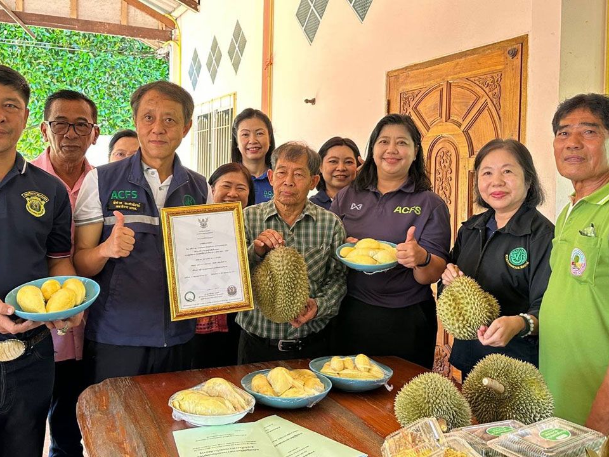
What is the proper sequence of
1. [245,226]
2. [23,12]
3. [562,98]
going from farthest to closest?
[23,12]
[562,98]
[245,226]

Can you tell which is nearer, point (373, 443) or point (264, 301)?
point (373, 443)

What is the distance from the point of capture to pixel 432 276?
2.42 meters

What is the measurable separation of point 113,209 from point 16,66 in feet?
29.8

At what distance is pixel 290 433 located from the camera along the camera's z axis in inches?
59.2

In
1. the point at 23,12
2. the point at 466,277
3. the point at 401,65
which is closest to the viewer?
the point at 466,277

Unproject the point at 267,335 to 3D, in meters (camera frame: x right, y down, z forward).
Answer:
(-0.17, 0.48, 2.41)

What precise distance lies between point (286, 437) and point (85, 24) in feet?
31.6

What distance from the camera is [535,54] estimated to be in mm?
3241

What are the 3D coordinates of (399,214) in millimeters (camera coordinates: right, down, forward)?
(453, -68, 2582)

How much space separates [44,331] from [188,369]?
622mm

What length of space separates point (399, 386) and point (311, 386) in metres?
0.36

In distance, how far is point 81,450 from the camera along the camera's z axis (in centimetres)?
288

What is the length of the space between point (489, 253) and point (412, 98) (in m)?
2.38

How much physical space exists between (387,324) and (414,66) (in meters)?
2.49

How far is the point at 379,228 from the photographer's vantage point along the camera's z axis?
8.50 ft

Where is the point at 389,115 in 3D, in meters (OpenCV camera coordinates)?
(0.42, -0.55, 2.66)

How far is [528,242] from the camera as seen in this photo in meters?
2.15

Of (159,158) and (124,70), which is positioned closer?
(159,158)

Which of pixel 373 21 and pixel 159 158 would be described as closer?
pixel 159 158

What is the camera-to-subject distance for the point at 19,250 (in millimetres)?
1998

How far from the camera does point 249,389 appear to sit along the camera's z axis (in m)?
1.73

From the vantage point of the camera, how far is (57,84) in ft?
32.5
